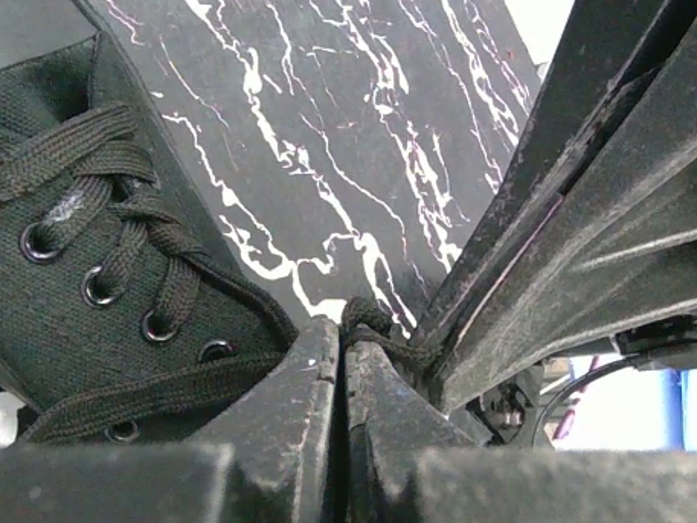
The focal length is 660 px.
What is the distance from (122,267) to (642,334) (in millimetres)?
315

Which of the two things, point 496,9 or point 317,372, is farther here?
point 496,9

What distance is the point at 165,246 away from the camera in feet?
0.525

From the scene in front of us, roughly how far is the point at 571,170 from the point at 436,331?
0.129 ft

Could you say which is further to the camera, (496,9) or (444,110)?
(496,9)

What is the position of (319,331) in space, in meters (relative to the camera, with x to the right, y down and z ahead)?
(-0.006, 0.015, 0.139)

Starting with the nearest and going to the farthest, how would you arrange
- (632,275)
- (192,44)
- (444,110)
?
(632,275) → (192,44) → (444,110)

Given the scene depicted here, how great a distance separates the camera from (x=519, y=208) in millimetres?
123

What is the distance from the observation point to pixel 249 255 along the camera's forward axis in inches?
10.10

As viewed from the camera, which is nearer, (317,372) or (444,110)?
(317,372)

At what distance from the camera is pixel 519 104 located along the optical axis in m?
0.532

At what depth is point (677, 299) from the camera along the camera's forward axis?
144mm

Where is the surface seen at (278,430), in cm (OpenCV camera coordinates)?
(-0.9, 2.2, 8.6)

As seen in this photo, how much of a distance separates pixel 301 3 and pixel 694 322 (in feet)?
0.877

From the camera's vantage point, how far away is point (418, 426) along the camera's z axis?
8.8 cm

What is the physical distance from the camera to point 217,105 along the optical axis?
10.13 inches

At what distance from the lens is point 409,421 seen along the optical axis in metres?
0.089

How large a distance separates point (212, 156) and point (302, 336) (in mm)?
135

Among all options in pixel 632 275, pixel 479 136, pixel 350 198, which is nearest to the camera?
pixel 632 275

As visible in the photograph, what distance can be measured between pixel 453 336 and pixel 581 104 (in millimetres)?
49

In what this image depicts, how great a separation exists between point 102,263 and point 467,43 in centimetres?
38.2

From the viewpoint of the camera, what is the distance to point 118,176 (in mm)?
159

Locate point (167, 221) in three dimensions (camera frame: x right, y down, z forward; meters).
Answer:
(-0.044, -0.010, 0.161)
